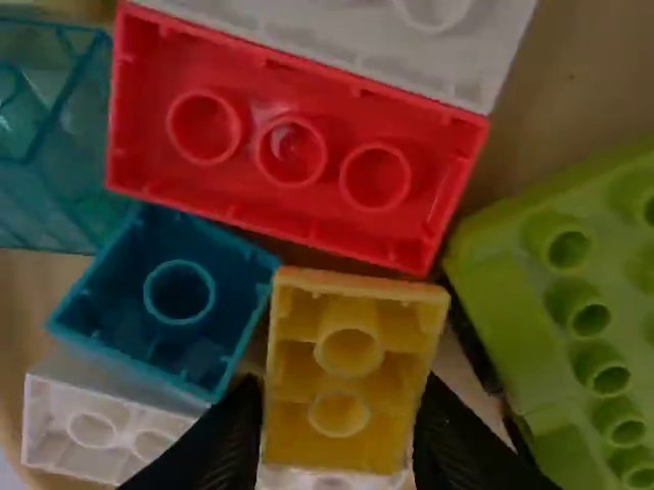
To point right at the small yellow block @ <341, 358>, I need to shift 0.1 cm to the right and 1.6 cm up.
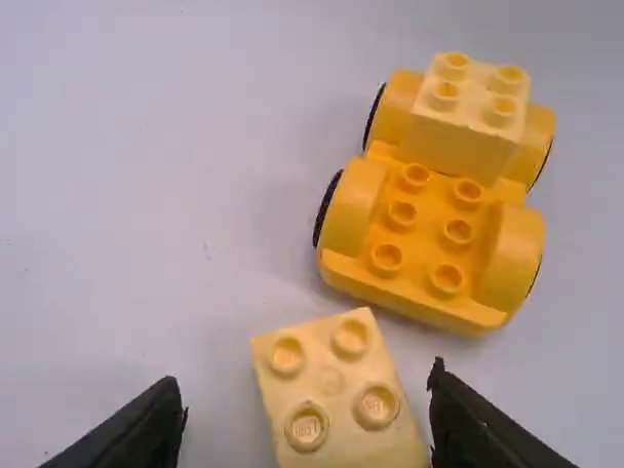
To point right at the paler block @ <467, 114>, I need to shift 4.7 cm to the right and 5.7 cm up.
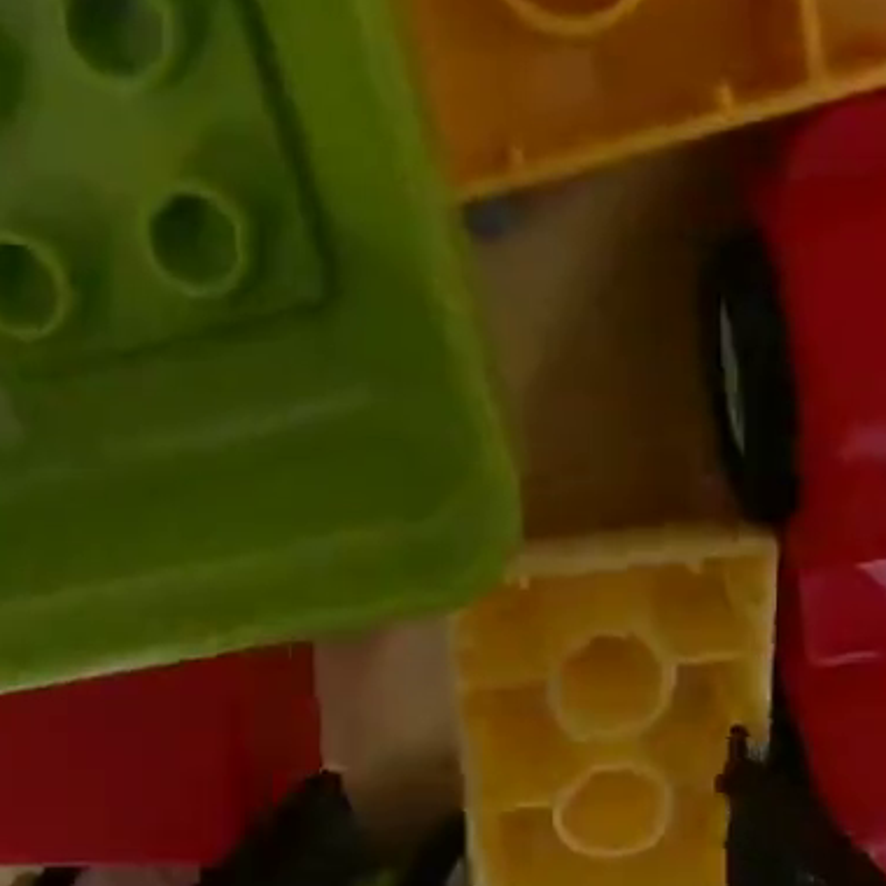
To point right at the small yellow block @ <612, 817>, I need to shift 0.8 cm to the right and 0.0 cm down.
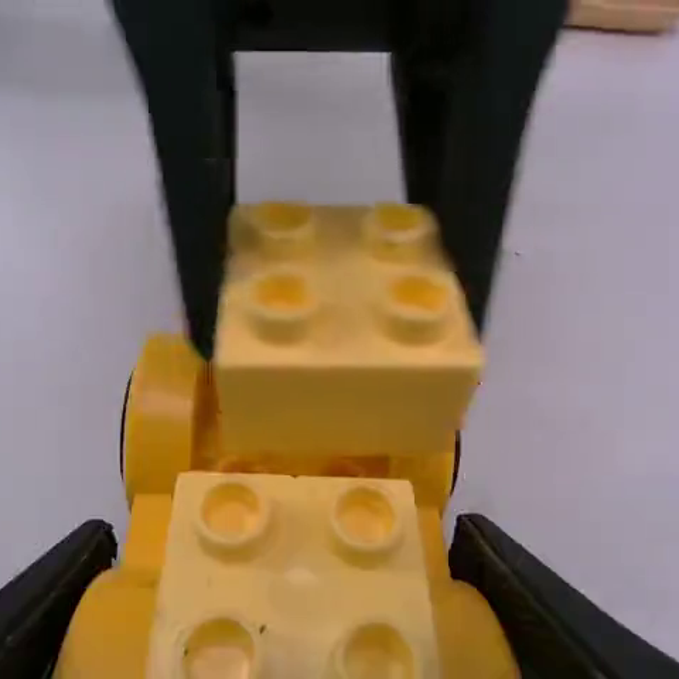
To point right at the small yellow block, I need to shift 0.8 cm to the right and 4.2 cm up.
